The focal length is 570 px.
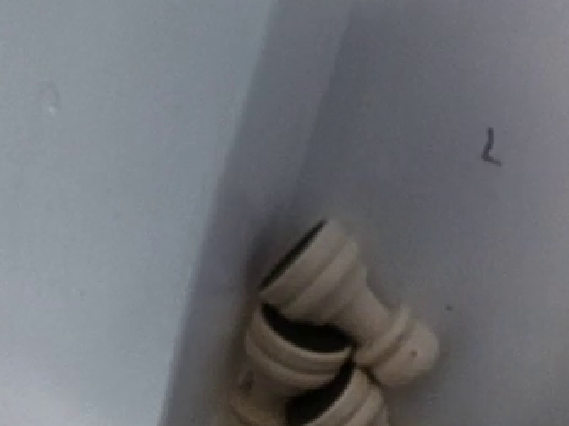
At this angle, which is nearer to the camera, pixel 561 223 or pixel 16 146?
pixel 561 223

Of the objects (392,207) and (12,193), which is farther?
(12,193)

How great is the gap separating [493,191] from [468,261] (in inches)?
0.47

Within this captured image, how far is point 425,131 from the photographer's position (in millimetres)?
85

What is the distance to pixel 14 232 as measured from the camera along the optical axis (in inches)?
4.40

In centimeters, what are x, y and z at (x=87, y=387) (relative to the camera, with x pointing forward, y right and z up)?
(11.3, -4.3, -3.7)

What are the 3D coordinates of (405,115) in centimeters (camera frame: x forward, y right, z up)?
(8.6, 1.9, 1.5)

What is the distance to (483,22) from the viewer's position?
0.080 metres

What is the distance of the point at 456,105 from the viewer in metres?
0.083

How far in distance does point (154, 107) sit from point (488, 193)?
0.191 feet

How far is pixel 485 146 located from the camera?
83 mm

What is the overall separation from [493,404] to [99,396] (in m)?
0.078

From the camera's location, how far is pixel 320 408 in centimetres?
8.6

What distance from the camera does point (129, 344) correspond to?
108mm

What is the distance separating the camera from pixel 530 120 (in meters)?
0.081

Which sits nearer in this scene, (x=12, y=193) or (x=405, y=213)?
(x=405, y=213)

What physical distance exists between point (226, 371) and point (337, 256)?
30mm

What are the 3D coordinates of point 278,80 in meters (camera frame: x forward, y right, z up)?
(0.090, -0.001, 0.021)

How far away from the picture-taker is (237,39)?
0.301 ft

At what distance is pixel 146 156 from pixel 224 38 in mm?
25
